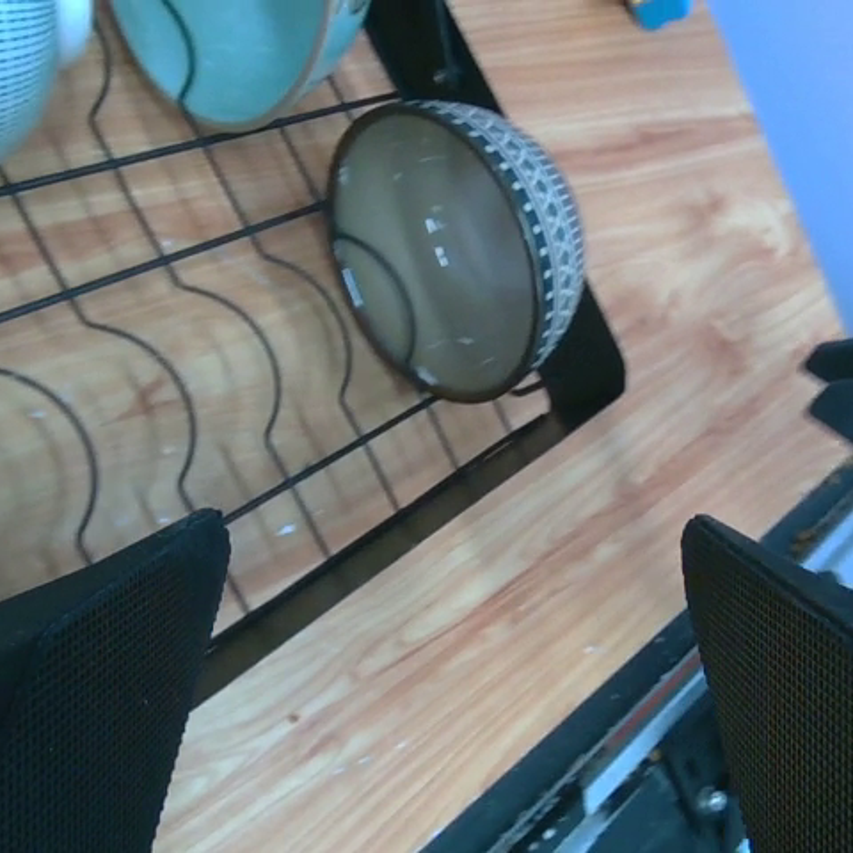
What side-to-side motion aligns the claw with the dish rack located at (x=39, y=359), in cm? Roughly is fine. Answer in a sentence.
Seen from the wrist camera, the dish rack located at (x=39, y=359) is offset from the fingertips by 14 cm left.
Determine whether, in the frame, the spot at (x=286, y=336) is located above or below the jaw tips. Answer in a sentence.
The spot at (x=286, y=336) appears above the jaw tips in the frame.
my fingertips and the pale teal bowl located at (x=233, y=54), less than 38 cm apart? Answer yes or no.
Yes
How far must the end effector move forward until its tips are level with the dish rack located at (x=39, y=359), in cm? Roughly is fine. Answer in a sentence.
The forward offset of the dish rack located at (x=39, y=359) from the gripper's fingertips along the gripper's axis is 10 cm.
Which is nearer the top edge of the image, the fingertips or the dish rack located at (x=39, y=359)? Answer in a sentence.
The dish rack located at (x=39, y=359) is nearer the top of the image than the fingertips.
